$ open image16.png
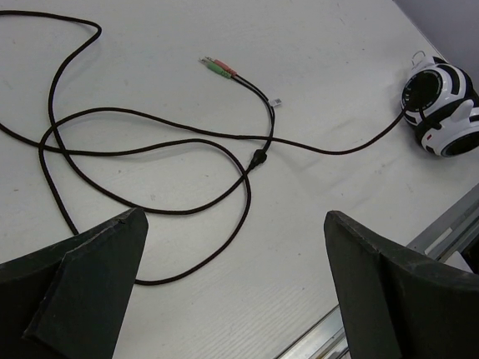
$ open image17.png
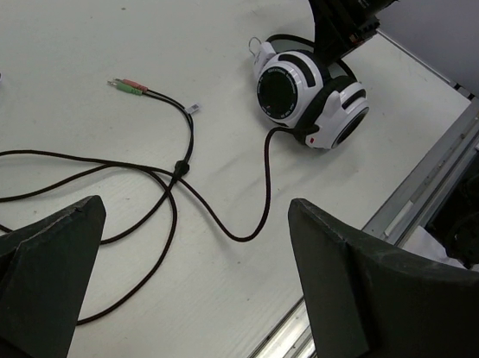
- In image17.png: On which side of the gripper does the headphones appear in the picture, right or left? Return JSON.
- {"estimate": "right"}
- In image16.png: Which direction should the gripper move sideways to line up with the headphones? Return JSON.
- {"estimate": "right"}
